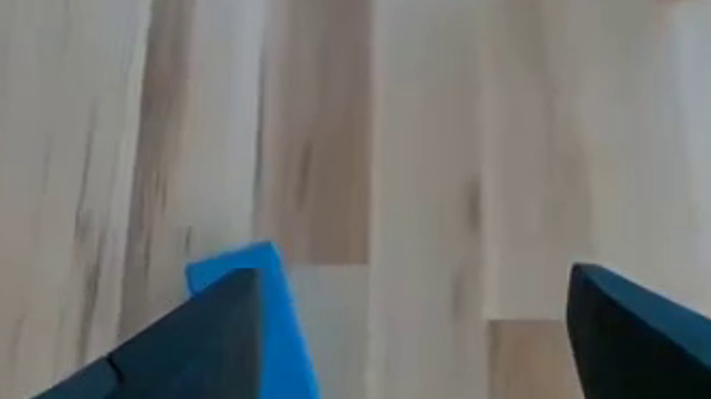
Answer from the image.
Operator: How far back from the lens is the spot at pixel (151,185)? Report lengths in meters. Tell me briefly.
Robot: From where the picture was taken, the spot at pixel (151,185) is about 0.26 m away.
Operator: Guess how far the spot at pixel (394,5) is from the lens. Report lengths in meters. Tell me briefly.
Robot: The distance between the lens and the spot at pixel (394,5) is 0.29 m.
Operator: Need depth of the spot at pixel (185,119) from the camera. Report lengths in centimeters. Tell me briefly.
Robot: From where the picture was taken, the spot at pixel (185,119) is about 26 cm away.
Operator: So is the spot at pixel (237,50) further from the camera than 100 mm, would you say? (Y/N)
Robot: Y
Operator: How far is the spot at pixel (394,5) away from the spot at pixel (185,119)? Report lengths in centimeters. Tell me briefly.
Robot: Between the spot at pixel (394,5) and the spot at pixel (185,119), the distance is 10 cm.
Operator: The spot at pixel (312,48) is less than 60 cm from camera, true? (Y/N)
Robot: Y
